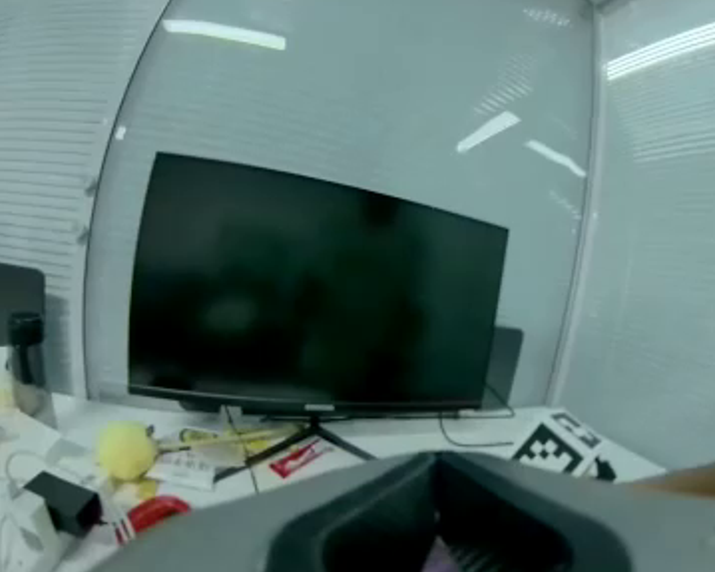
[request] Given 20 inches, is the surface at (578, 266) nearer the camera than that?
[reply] no
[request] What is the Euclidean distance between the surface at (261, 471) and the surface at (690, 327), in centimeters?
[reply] about 102.5 centimeters
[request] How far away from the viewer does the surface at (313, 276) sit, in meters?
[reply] about 0.484 meters
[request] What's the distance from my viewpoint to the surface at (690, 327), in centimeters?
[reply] about 47.3 centimeters
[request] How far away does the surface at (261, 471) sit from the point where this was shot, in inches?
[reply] about 18.0 inches
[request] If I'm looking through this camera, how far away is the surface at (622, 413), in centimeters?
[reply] about 61.4 centimeters
